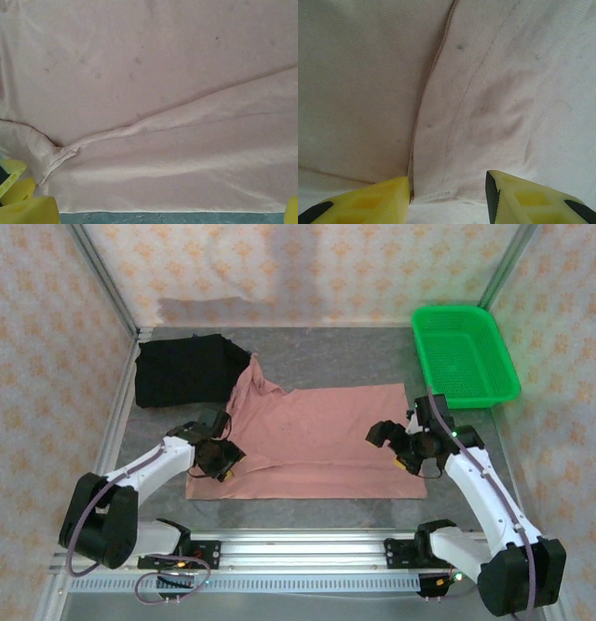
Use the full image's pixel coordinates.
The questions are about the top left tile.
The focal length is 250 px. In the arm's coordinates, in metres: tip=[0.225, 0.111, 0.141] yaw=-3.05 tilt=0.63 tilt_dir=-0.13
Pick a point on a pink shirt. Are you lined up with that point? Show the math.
Pink shirt: at (174, 155)
Going straight down, the gripper lands at: (264, 119)
Offset right in the image ≈ -0.084 m
Offset up in the image ≈ -0.057 m
Image right, in the arm's axes = (cos(yaw), sin(yaw)) = (cos(-3.05), sin(-3.05)) = (-0.996, -0.091)
Image up, in the arm's axes = (-sin(yaw), cos(yaw)) = (0.091, -0.996)
Move = offset right · image right + offset up · image up = -0.084 · (-0.996, -0.091) + (-0.057) · (0.091, -0.996) = (0.078, 0.064) m
Target = tip + move = (0.225, 0.111) + (0.078, 0.064) = (0.303, 0.175) m
Distance to move = √(0.078² + 0.064²) = 0.101 m
Lined up (within 0.02 m)? 0.101 ≥ 0.02, so no
